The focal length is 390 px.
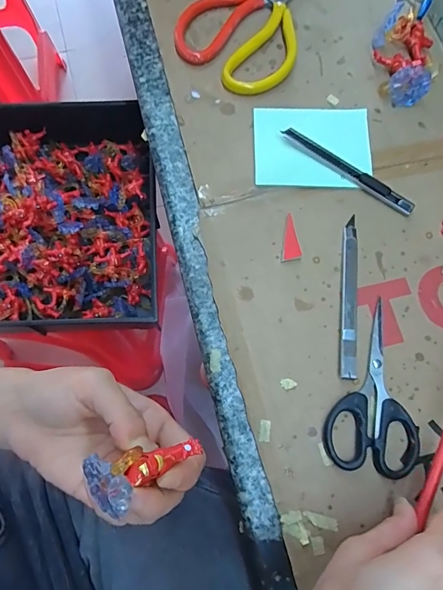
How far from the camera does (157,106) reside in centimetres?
36.1

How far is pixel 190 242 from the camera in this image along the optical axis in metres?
0.326

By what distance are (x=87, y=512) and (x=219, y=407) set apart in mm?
165

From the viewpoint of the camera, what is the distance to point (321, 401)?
290mm

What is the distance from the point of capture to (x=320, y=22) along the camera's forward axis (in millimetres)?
390

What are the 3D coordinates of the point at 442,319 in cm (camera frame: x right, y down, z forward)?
(17.5, 2.0, 31.5)

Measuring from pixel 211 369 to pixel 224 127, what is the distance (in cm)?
21.2

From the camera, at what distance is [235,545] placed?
0.327 m

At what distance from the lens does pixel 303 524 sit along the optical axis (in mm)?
268

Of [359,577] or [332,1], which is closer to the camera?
[359,577]

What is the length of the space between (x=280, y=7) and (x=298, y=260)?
248 millimetres

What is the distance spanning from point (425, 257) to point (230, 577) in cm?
30.7

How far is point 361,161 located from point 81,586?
421 mm

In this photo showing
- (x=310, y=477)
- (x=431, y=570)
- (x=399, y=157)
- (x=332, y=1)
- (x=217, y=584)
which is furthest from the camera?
(x=332, y=1)

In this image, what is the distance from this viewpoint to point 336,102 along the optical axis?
1.199ft

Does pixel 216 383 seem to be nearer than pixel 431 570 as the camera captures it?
No

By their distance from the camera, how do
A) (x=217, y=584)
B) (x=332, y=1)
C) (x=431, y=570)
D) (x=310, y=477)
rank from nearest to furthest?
(x=431, y=570)
(x=310, y=477)
(x=217, y=584)
(x=332, y=1)

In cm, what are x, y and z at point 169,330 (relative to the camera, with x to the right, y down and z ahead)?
(-12.5, 8.6, 93.2)

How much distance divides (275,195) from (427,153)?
0.482 ft

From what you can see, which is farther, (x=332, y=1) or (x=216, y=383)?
(x=332, y=1)

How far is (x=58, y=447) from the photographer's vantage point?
0.236m

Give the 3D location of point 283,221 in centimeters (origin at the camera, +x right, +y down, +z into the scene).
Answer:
(5.1, -6.0, 32.6)

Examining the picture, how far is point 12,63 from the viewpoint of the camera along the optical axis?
96.2 cm
